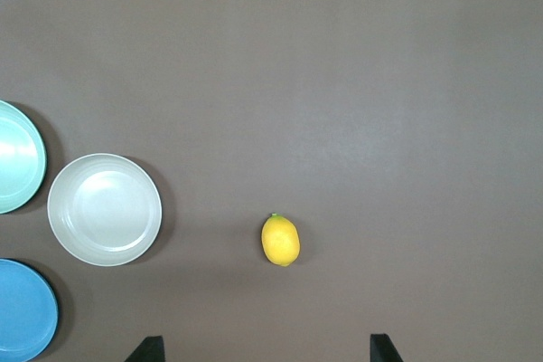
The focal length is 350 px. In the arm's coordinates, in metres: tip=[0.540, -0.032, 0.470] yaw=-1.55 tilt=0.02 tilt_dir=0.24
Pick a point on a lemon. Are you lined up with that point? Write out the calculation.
Lemon: at (280, 238)
Where the gripper would land: (283, 224)
Offset right in the image ≈ -0.005 m
Offset up in the image ≈ -0.023 m
Image right, in the arm's axes = (cos(yaw), sin(yaw)) = (cos(-1.55), sin(-1.55)) = (0.021, -1.000)
Image up, in the arm's axes = (-sin(yaw), cos(yaw)) = (1.000, 0.021)
Move = offset right × image right + offset up × image up = -0.005 × (0.021, -1.000) + (-0.023) × (1.000, 0.021) = (-0.023, 0.005) m
Target = tip + move = (0.540, -0.032) + (-0.023, 0.005) = (0.517, -0.027) m
Length of the move = √((-0.023)² + 0.005²) = 0.024 m
Lined up (within 0.02 m)? 0.024 ≥ 0.02, so no
